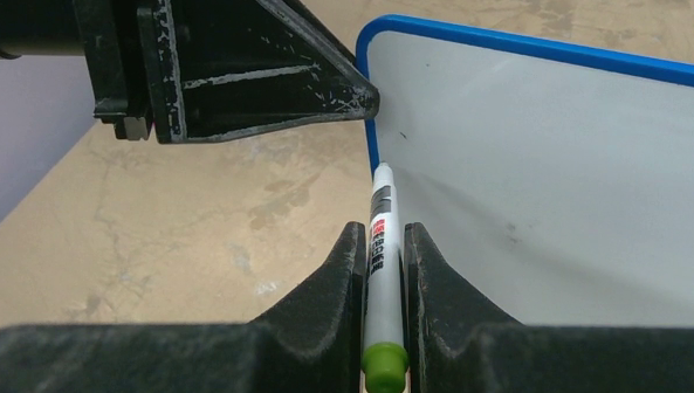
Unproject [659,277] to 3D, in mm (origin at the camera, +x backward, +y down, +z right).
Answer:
(-199, 34, 129)

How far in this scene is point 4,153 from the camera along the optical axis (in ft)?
1.822

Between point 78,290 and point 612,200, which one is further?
point 78,290

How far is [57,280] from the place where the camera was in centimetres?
48.8

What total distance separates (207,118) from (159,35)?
1.50 inches

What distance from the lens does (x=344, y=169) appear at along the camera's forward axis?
449 millimetres

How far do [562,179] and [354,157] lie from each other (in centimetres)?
26.8

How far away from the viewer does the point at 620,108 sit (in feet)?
0.545

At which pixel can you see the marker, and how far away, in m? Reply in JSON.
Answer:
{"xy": [383, 255], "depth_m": 0.131}

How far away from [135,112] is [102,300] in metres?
0.337

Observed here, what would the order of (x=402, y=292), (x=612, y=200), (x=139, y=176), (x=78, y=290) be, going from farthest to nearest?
(x=139, y=176)
(x=78, y=290)
(x=612, y=200)
(x=402, y=292)

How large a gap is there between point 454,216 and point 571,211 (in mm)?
61

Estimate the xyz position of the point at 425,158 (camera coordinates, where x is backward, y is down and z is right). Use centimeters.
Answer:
(-23.7, -1.8, 3.7)

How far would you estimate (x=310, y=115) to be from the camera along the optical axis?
20.8 cm

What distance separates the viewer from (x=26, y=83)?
551 mm

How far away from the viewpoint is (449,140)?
0.221 meters

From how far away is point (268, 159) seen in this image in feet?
1.588

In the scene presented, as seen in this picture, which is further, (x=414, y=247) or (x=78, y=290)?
(x=78, y=290)
